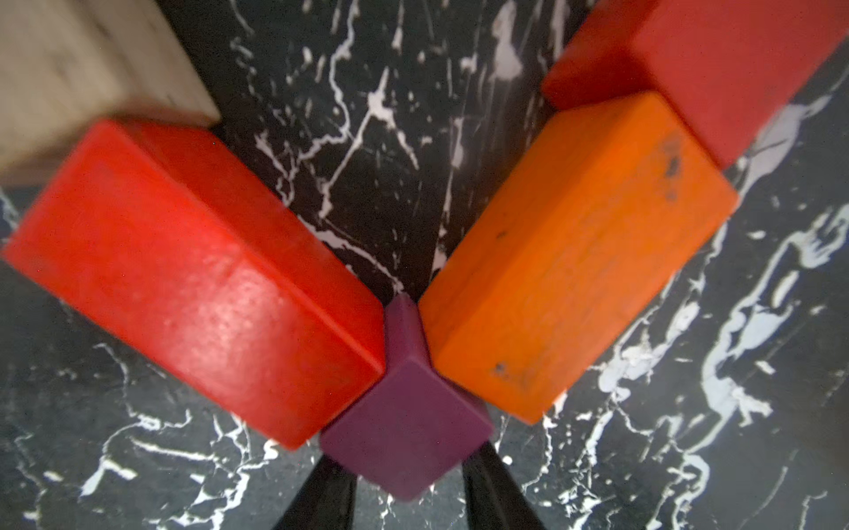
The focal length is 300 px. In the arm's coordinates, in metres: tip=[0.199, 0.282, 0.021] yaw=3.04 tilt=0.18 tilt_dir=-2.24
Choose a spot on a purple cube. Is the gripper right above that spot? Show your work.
Purple cube: pixel (407, 427)
Going straight down, the gripper lands at: (425, 416)
Gap right in the image ≈ -0.008 m
Gap up in the image ≈ 0.027 m (measured in the arm's xy plane; from this camera angle, the point appears below the landing spot)
Image right, in the arm's axes = (cos(yaw), sin(yaw)) = (cos(3.04), sin(3.04)) = (-0.995, 0.101)
Image up, in the arm's axes = (-sin(yaw), cos(yaw)) = (-0.101, -0.995)
Move = gap right * image right + gap up * image up = -0.008 * (-0.995, 0.101) + 0.027 * (-0.101, -0.995) = (0.005, -0.028) m
Goal = tip + move = (0.199, 0.282) + (0.005, -0.028) = (0.204, 0.254) m
Distance to move = sqrt(0.005^2 + (-0.028)^2) = 0.028 m
Lined up (within 0.02 m)? 0.028 >= 0.02, so no
